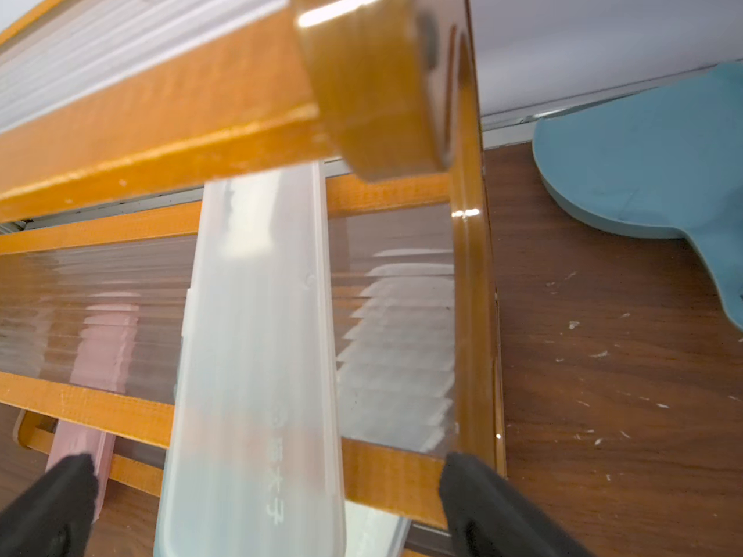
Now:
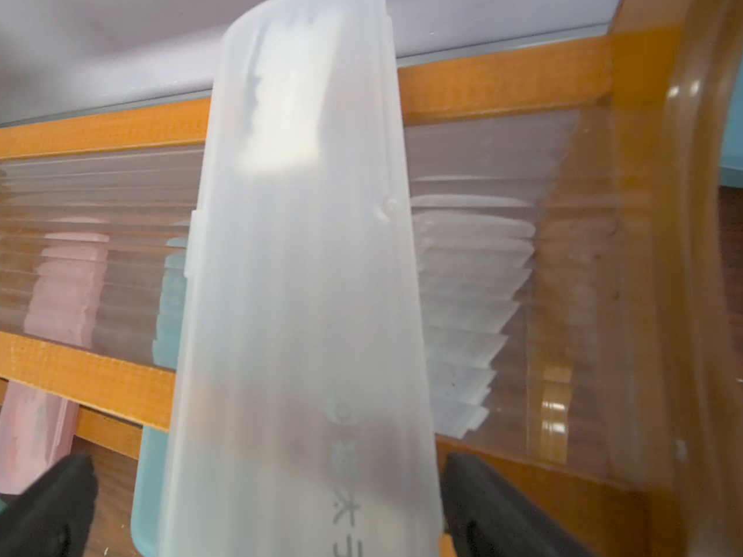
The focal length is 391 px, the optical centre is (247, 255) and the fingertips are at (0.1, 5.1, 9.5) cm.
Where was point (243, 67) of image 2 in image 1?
[223, 184]
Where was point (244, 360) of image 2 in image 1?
[219, 391]
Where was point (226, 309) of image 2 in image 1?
[210, 356]
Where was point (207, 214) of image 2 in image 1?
[198, 290]
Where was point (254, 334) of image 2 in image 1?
[227, 373]
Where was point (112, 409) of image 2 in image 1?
[132, 435]
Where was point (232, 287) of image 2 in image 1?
[214, 340]
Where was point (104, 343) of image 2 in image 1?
[133, 388]
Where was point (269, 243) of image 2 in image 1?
[239, 308]
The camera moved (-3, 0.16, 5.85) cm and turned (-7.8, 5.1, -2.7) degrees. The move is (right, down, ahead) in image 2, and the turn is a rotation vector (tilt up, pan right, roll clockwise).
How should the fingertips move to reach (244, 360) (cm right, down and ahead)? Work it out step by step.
Same point in image 1: (219, 391)
Lens distortion: small
Without the rotation = (219, 391) rotated by (7.8, -5.1, 2.7) degrees = (180, 333)
Disparity in x = 180 - 244 = -64 px
Pixels from centre = 180 - 247 = -67 px
Depth = (focal length * move right - pixels from centre * move ahead) / disparity = (391 * (-3) - (-67) * 5.85) / (-64) = (-1173 - (-391.95)) / (-64) = -781.05 / (-64) = 12.2 cm
Right of the camera ~ -0.1 cm
Down from the camera ~ 3.1 cm
From the fingertips = (right, down, depth) - fingertips = (-0.1, 3.1, 12.2) - (0.1, 5.1, 9.5) = (-0.2, -2.0, 2.7) cm
Is that point where the fingertips would close? no
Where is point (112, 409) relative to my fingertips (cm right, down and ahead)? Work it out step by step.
Same point in image 1: (132, 435)
Lens distortion: small, but non-square pixels can throw off triangulation
Depth ~ 15.1 cm
Right of the camera ~ -5.2 cm
Down from the camera ~ 5.6 cm
From the fingertips = (right, down, depth) - fingertips = (-5.2, 5.6, 15.1) - (0.1, 5.1, 9.5) = (-5.3, 0.5, 5.6) cm
Is that point where the fingertips would close? no
